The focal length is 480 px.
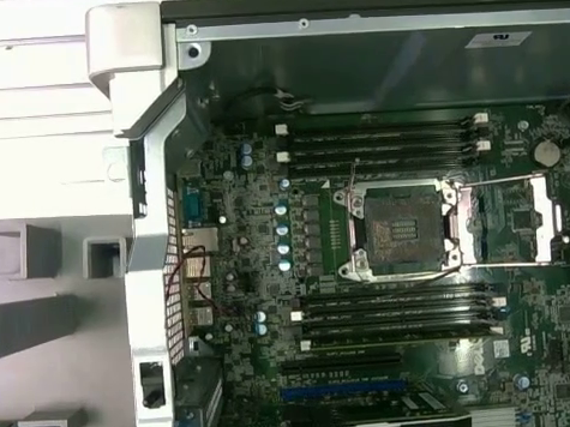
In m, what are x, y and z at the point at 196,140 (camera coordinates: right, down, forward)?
(-0.053, -0.043, 0.288)

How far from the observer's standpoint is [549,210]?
1.176ft

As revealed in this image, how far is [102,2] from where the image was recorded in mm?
391

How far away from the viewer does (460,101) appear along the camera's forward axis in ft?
1.191

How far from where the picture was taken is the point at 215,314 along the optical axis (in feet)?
1.137

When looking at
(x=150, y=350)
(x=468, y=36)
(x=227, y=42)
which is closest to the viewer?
(x=150, y=350)

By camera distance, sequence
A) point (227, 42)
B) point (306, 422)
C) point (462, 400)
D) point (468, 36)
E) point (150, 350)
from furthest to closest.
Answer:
1. point (462, 400)
2. point (468, 36)
3. point (227, 42)
4. point (150, 350)
5. point (306, 422)

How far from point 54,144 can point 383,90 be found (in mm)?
256

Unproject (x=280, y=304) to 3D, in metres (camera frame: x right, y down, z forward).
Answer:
(-0.004, 0.068, 0.352)

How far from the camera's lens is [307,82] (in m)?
0.300

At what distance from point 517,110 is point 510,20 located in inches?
6.70

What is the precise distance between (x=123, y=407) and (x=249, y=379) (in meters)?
0.101

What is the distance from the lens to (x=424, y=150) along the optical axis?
36.5 centimetres

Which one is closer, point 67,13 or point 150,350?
point 150,350

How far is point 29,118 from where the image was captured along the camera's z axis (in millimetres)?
380

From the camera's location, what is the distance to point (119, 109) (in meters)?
0.214

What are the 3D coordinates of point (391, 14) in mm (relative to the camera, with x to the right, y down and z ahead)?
(48, -89, 219)

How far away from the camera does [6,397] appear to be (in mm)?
351

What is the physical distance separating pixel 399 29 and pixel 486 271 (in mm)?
215

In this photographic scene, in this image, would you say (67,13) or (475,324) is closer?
(475,324)

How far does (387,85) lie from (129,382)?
0.286 metres

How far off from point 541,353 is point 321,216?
198 mm

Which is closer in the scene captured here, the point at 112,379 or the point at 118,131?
the point at 118,131
